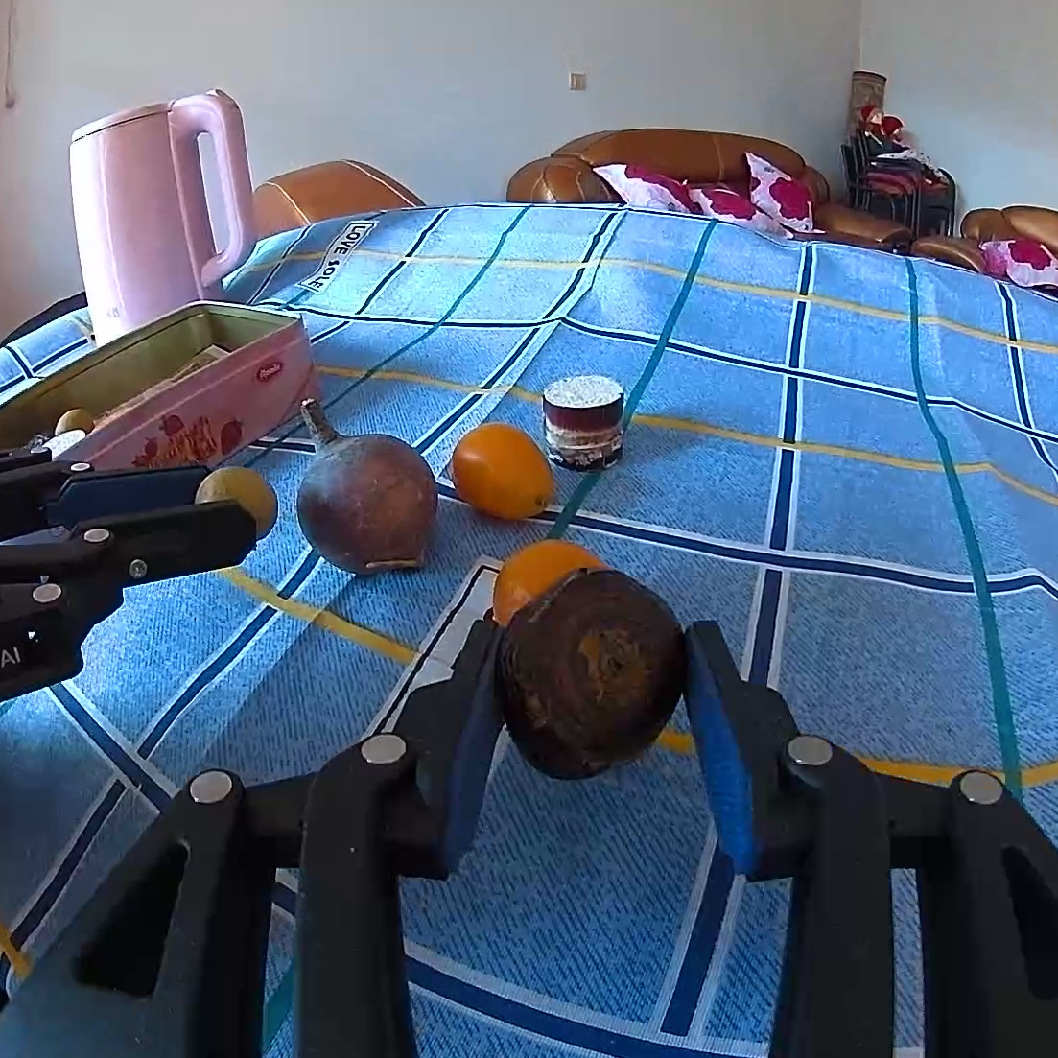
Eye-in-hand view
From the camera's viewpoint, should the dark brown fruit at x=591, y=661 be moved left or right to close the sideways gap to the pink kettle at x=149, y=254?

left

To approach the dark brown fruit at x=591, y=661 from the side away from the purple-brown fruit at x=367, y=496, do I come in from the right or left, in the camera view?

right

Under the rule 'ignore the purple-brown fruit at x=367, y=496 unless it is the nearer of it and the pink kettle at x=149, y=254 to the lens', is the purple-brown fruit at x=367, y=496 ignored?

no

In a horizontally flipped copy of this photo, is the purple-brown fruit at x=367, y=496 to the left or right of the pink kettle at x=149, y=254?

left

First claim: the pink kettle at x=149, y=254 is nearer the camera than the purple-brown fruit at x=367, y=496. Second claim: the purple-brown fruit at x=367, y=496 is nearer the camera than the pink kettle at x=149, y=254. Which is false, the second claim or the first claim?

the first claim

